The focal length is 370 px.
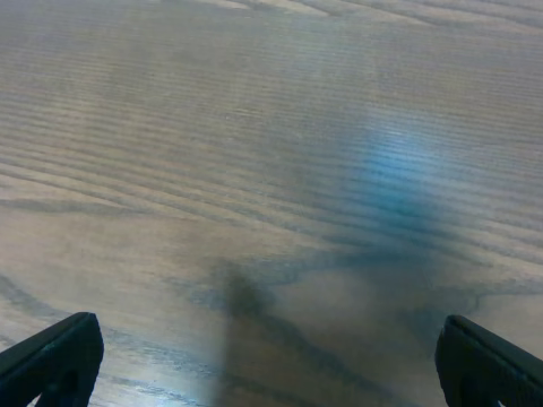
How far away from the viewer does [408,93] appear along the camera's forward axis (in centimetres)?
24.1

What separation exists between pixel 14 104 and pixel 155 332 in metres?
0.194

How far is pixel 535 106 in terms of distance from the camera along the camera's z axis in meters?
0.232

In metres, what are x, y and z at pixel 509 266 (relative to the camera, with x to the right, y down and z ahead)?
(0.123, 0.032, 0.189)

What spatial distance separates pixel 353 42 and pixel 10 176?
0.246m

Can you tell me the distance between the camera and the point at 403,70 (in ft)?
0.819

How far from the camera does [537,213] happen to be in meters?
0.201

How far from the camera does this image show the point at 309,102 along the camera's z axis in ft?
0.791

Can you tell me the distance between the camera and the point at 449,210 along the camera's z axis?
0.669 feet

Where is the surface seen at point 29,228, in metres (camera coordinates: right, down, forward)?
(-0.140, 0.015, 0.209)

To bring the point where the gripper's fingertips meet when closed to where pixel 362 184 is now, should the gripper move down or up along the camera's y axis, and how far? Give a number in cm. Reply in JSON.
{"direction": "up", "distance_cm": 4.5}

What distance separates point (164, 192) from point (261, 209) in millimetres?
59

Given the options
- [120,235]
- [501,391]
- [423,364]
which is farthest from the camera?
[120,235]

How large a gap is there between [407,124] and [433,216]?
2.46 inches

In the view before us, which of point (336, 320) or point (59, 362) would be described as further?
point (336, 320)

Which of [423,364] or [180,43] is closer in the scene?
[423,364]

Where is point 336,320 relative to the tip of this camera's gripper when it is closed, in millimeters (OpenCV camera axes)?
(34, 24, 87)

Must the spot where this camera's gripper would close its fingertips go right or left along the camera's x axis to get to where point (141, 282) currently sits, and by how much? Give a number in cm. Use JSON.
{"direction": "left", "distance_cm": 6.6}

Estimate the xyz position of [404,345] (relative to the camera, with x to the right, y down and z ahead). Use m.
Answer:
(0.063, 0.068, 0.175)

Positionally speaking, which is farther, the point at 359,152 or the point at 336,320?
the point at 359,152

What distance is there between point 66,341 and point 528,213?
22.4 centimetres

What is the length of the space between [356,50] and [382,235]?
0.139 meters

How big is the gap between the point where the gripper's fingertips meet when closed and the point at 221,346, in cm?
9.4

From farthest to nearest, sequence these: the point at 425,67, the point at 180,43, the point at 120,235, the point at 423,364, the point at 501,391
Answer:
the point at 180,43 > the point at 425,67 > the point at 120,235 > the point at 423,364 > the point at 501,391

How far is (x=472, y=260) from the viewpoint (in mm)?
191

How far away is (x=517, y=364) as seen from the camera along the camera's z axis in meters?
0.068

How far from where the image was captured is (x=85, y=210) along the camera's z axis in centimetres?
21.3
